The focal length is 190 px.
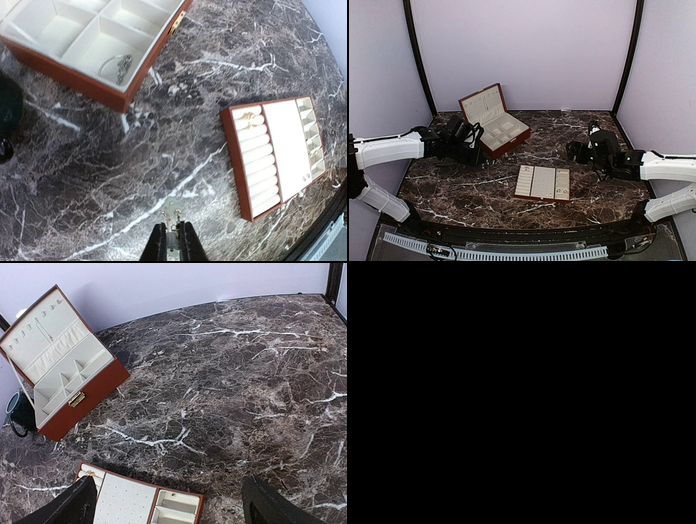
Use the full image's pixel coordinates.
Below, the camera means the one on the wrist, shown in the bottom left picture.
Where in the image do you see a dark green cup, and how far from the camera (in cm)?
(16,411), 37.0 cm

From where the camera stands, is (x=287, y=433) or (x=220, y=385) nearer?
(x=287, y=433)

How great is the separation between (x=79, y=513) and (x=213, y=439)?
21.5 centimetres

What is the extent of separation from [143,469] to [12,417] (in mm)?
387

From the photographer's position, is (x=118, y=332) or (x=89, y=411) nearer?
(x=89, y=411)

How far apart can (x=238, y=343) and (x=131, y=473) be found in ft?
1.010

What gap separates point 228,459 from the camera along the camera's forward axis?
23.6 centimetres

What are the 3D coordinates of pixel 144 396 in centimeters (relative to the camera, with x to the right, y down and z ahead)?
(-4.6, 0.6, 34.8)

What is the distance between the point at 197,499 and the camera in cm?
20.1

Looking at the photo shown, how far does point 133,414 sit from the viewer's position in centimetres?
33.4

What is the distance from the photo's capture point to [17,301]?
48.0 centimetres

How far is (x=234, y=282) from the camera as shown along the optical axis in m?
0.421

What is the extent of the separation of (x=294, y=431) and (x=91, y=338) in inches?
19.42

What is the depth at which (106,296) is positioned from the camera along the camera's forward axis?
0.493 meters

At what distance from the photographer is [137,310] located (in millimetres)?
533

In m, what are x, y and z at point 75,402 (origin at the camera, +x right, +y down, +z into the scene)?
(-0.183, 0.017, 0.337)

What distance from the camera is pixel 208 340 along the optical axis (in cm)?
37.5

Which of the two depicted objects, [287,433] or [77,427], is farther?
[77,427]
